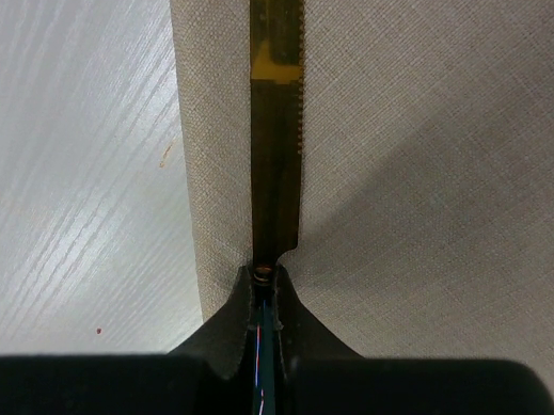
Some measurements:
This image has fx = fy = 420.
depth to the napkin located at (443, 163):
4.9 in.
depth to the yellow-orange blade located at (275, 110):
4.9 in.
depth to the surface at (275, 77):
4.8 in.
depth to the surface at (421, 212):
5.3 in.
